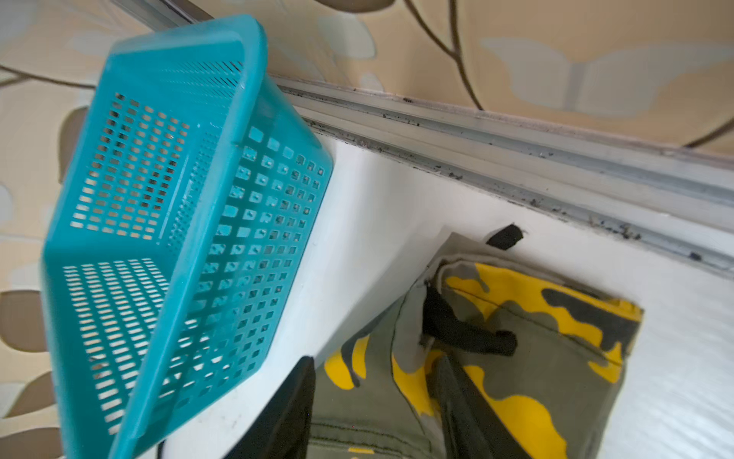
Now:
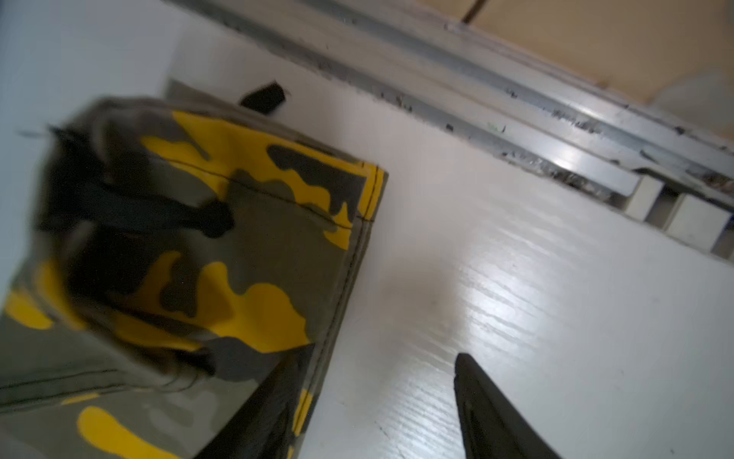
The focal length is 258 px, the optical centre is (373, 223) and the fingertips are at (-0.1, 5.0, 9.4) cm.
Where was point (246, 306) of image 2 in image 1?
[503, 411]
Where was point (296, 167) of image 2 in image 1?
[567, 306]
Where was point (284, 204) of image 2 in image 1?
[549, 332]
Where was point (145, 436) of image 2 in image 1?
out of view
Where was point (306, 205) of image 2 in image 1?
[569, 335]
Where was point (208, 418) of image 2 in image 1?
out of view
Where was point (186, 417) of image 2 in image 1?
out of view
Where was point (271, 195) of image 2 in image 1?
[535, 323]
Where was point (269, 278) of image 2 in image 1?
[531, 393]
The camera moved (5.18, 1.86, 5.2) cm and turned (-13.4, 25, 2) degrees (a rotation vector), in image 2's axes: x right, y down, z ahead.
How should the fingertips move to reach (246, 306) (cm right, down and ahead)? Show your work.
Match in image 1: (503, 411)
Lens distortion: small
Corrected for the turn = (503, 411) rotated by (13.4, -25, -2) degrees = (377, 315)
Parallax in x = 377 - 246 = 131 px
Pixels from centre = 377 - 373 = 4 px
Depth = (focal length * move right - pixels from centre * move ahead) / parallax = (258 * 5.18 - 4 * 5.2) / 131 = (1336.44 - 20.8) / 131 = 1315.64 / 131 = 10.0 cm
Right of the camera ~ -5.0 cm
Down from the camera ~ 3.1 cm
Offset = (right, down, depth) - fingertips = (-5.0, 3.1, 10.0) - (-0.1, 5.0, 9.4) = (-4.9, -1.9, 0.6) cm
Would closing now pinch that exact spot? no
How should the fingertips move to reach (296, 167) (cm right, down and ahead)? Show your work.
Match in image 1: (567, 306)
Lens distortion: small
Corrected for the turn = (567, 306) rotated by (13.4, -25, -2) degrees = (425, 230)
Parallax in x = 425 - 296 = 129 px
Pixels from centre = 425 - 373 = 52 px
Depth = (focal length * move right - pixels from centre * move ahead) / parallax = (258 * 5.18 - 52 * 5.2) / 129 = (1336.44 - 270.4) / 129 = 1066.04 / 129 = 8.3 cm
Right of the camera = (x - centre x) * depth / focal length = (296 - 373) * 8.3 / 258 = -2.5 cm
Down from the camera = (y - centre y) * depth / focal length = (167 - 223) * 8.3 / 258 = -1.8 cm
Offset = (right, down, depth) - fingertips = (-2.5, -1.8, 8.3) - (-0.1, 5.0, 9.4) = (-2.4, -6.8, -1.1) cm
Would closing now pinch that exact spot? no
